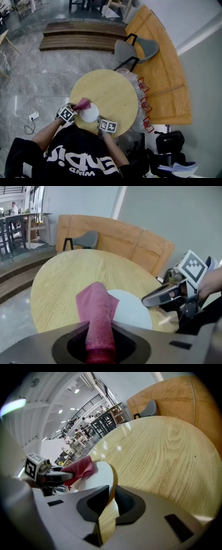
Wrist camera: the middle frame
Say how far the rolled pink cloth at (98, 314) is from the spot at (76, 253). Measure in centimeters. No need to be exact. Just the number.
37
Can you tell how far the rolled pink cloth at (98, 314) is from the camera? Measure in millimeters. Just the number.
87
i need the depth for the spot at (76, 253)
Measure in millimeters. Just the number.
370
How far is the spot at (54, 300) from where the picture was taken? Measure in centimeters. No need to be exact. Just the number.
14
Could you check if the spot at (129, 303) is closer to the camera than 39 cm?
yes
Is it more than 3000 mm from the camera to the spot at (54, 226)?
no
